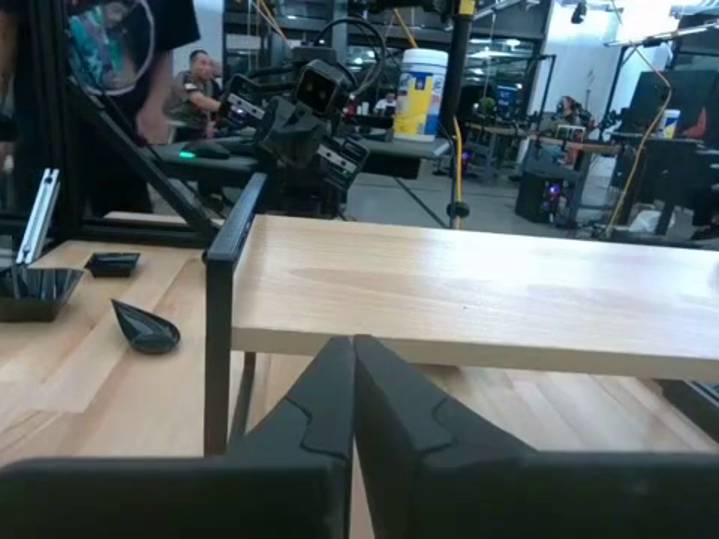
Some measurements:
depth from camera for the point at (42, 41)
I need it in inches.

Roughly 23.6 in from the viewpoint.

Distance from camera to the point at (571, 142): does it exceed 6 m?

No.

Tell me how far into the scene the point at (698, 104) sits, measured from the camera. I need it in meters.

Maybe 3.900 m.

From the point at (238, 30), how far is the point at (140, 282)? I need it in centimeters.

Looks like 444.8 cm.

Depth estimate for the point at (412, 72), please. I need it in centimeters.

It's about 116.6 cm away.

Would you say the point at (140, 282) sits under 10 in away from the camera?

No.

